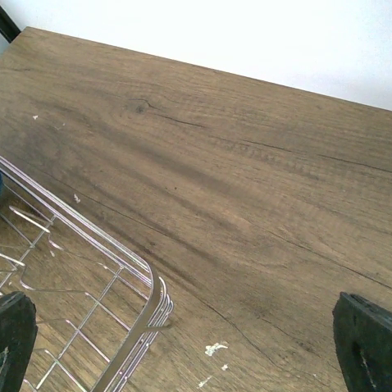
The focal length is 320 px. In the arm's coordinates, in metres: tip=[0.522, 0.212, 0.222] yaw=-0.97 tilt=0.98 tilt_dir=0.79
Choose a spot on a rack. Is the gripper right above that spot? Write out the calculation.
Rack: pixel (123, 261)
Spot straight below the gripper: (249, 353)
Gap right in the image ≈ -0.120 m
Gap up in the image ≈ 0.088 m
Image right, in the arm's axes = (cos(yaw), sin(yaw)) = (cos(-0.97), sin(-0.97)) = (0.565, -0.825)
Image up, in the arm's axes = (-sin(yaw), cos(yaw)) = (0.825, 0.565)
Move = gap right × image right + gap up × image up = -0.120 × (0.565, -0.825) + 0.088 × (0.825, 0.565) = (0.005, 0.149) m
Goal = tip + move = (0.522, 0.212) + (0.005, 0.149) = (0.527, 0.361) m
Distance to move = √(0.005² + 0.149²) = 0.149 m
Lined up (within 0.02 m)? 0.149 ≥ 0.02, so no
